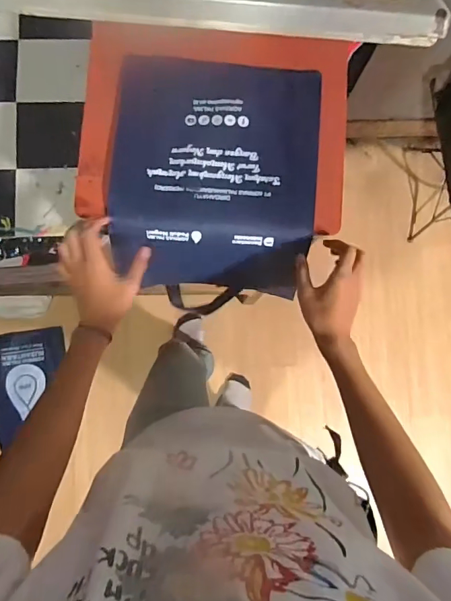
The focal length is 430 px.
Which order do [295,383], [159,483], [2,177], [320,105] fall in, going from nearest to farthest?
[159,483] < [320,105] < [2,177] < [295,383]

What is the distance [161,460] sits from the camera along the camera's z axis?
47.0 cm

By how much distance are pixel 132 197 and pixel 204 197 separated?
0.345ft

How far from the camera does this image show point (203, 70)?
0.655m

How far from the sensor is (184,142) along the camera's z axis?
2.101 ft

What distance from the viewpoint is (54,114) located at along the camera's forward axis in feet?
2.641

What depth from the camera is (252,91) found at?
64.9cm

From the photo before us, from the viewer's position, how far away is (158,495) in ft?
1.320

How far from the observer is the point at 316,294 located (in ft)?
1.938

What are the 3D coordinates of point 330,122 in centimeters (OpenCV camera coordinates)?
(15.5, -26.4, 64.2)

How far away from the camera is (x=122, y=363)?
5.486 feet

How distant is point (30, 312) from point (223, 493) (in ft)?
4.519

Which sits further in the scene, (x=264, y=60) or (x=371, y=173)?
(x=371, y=173)

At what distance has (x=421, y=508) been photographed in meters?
0.464

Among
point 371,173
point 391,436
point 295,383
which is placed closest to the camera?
point 391,436

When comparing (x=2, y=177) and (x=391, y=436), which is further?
(x=2, y=177)

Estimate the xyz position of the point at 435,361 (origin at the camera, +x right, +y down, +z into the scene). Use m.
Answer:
(0.788, 0.228, 1.628)

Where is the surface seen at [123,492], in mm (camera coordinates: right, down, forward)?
(-91, 172, 388)

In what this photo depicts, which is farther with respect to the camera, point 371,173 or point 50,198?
point 371,173

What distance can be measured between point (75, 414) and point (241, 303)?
108.4 cm

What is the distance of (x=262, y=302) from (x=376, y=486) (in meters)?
1.100

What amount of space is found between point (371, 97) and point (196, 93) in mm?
1245

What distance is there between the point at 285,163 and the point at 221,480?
0.440 meters
